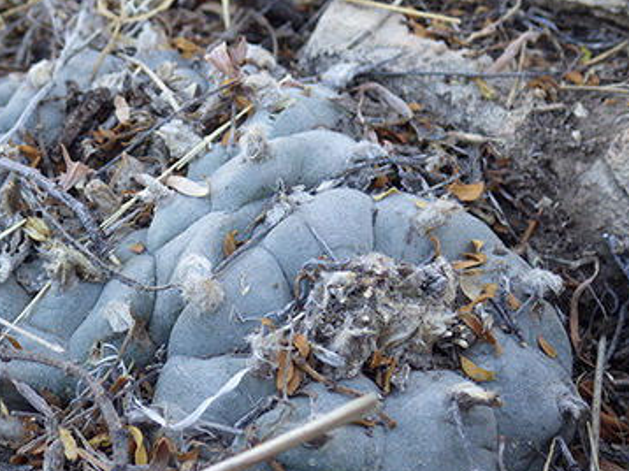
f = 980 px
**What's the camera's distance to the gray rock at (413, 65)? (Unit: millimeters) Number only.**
285

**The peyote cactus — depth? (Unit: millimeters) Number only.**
219

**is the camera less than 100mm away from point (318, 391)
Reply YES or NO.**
NO

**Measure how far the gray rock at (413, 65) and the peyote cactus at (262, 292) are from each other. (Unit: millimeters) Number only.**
102

